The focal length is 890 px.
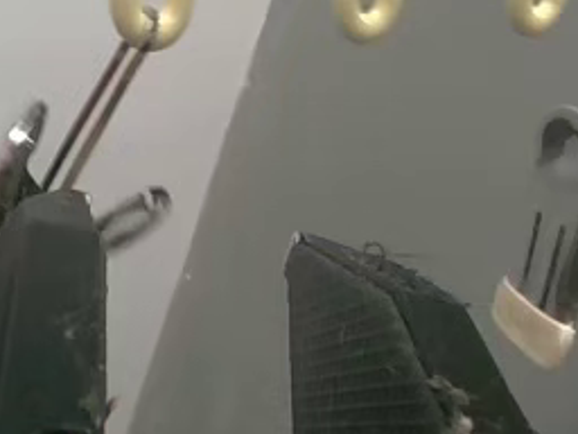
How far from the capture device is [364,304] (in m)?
0.09

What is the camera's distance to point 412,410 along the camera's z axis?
75mm

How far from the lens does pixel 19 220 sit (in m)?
0.08

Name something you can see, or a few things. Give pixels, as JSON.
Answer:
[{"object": "metal clip", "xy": [71, 139]}]

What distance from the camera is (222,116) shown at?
1016mm

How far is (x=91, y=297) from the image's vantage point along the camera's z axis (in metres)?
0.08

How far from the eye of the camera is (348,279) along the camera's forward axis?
9.1 centimetres

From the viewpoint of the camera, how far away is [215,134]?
1017 mm

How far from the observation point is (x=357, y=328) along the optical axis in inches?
3.41
